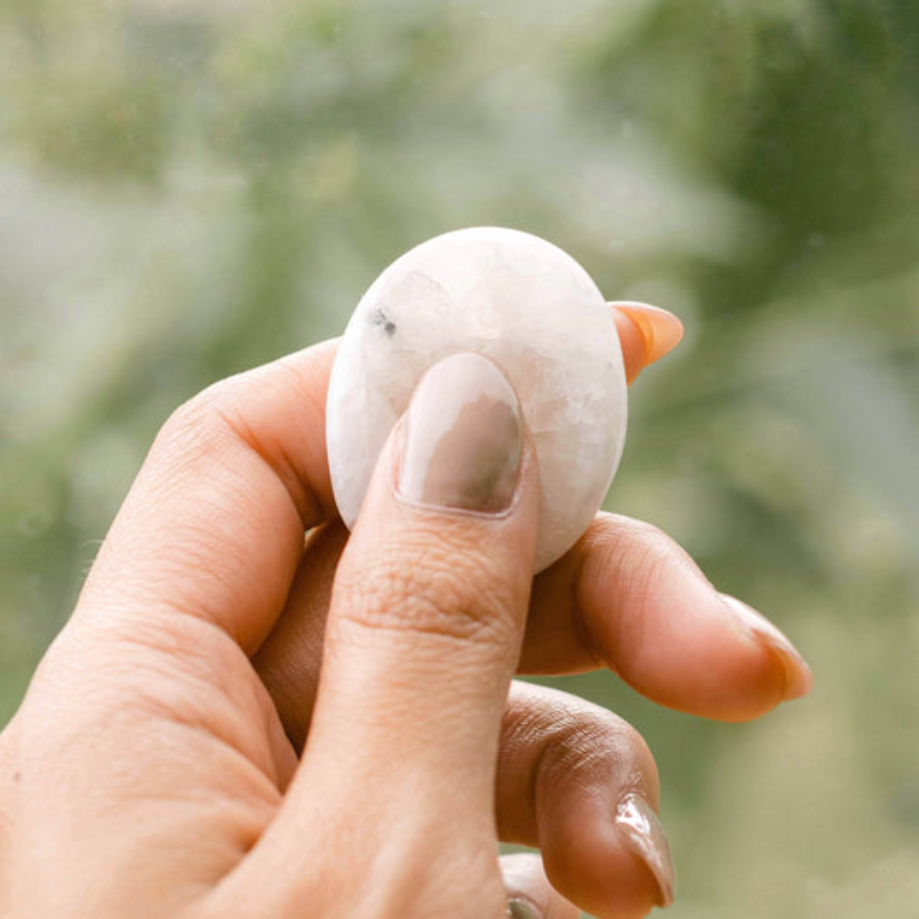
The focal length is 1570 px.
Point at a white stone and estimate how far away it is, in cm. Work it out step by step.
Pixel: (502, 328)
Edge pixels: (354, 314), (623, 418)
Size in the image = sqrt((623 - 354)**2 + (418 - 314)**2) = 288 px
Physical size ~ 3.1 cm
Depth = focal length * physical size / size in the image = 1570 * 3.1 / 288 = 16.9 cm
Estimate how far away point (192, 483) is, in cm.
19.9
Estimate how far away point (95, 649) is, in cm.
17.3
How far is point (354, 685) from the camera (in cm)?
15.4
